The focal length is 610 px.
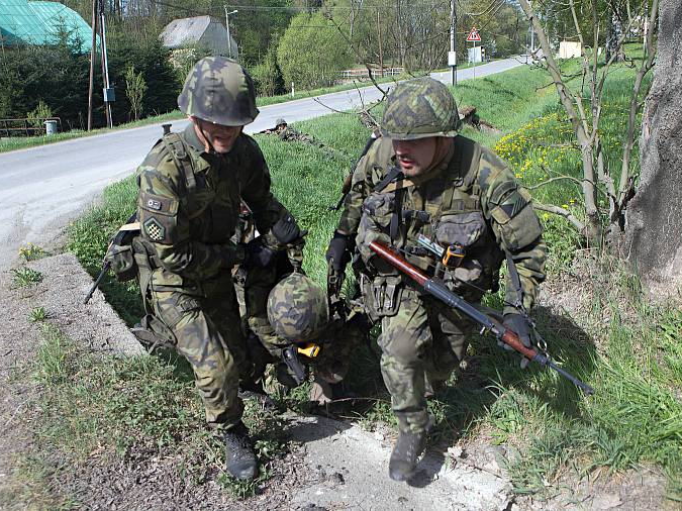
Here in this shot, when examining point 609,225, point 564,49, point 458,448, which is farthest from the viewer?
point 564,49

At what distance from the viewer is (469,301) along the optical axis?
3.19m

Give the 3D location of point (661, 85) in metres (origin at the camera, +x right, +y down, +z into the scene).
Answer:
(1.98, -1.05, 3.73)

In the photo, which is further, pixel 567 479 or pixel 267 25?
pixel 267 25

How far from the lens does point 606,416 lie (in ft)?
10.2

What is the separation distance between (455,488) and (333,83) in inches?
1179

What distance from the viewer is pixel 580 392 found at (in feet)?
10.9

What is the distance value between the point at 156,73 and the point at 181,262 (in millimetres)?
30599

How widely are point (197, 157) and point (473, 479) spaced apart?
214 cm

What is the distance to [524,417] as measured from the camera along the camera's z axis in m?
3.30

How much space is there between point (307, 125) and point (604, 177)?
9.10 meters

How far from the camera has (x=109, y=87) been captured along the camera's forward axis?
24.8 meters

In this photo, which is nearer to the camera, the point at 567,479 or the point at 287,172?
the point at 567,479

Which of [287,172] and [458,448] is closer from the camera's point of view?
[458,448]

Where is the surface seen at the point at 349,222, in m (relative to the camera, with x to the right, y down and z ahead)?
(0.05, -0.19, 3.46)

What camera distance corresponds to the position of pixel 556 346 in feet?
12.0

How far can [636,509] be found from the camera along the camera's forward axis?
2.67 meters

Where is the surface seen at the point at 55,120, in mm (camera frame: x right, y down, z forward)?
(-11164, -5269, 23914)

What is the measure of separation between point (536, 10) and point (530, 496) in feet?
11.4

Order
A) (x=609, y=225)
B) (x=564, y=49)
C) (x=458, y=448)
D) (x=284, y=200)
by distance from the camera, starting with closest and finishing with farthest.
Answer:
(x=458, y=448), (x=609, y=225), (x=564, y=49), (x=284, y=200)

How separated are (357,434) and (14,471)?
5.73 feet

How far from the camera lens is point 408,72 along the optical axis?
479cm

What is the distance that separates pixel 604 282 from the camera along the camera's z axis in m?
3.92
